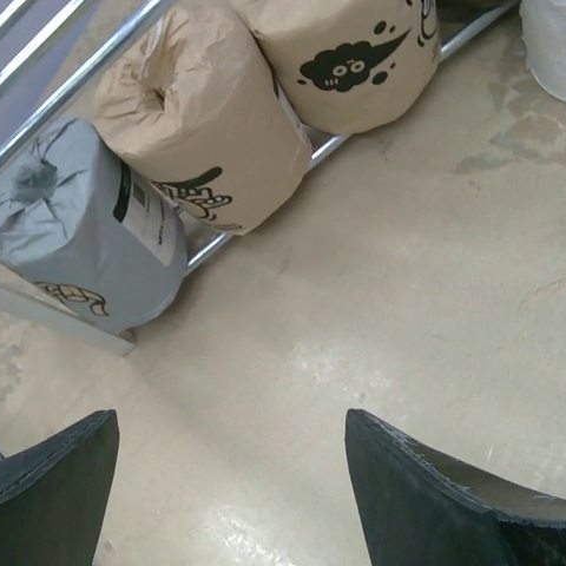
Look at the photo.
Imagine looking back at the camera from the far side of the scene. Would the grey paper towel roll at pixel [74, 224] be on your left or right compared to the tan roll at pixel [196, 123]?
Right.
Would a rightward swipe starting at the tan roll at pixel [196, 123], as seen by the camera, head toward the grey paper towel roll at pixel [74, 224]?
No.
In a coordinate system for this image where y increases upward, would the tan roll at pixel [196, 123] get a higher y value than the grey paper towel roll at pixel [74, 224]?
Yes.
